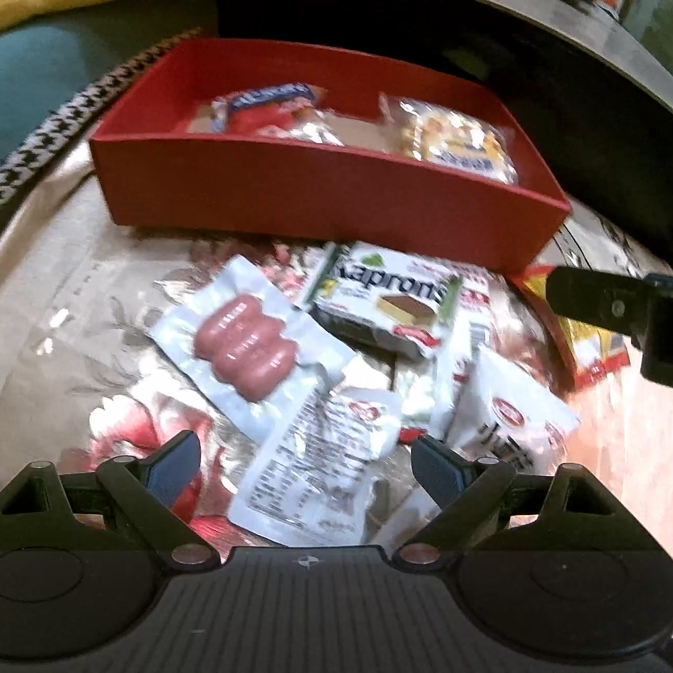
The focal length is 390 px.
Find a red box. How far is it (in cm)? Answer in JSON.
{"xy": [160, 174], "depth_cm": 18.2}
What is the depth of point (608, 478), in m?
0.189
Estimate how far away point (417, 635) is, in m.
0.041
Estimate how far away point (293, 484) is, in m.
0.168
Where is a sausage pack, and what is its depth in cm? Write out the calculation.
Position in the image: (255, 353)
Edges: (204, 394), (293, 306)
Size in the image = sqrt((293 - 204)**2 + (394 - 306)**2) = 125 px
True size ~ 6.5 cm
Distance = focal length * true size / size in the image = 390 * 6.5 / 125 = 20.3 cm
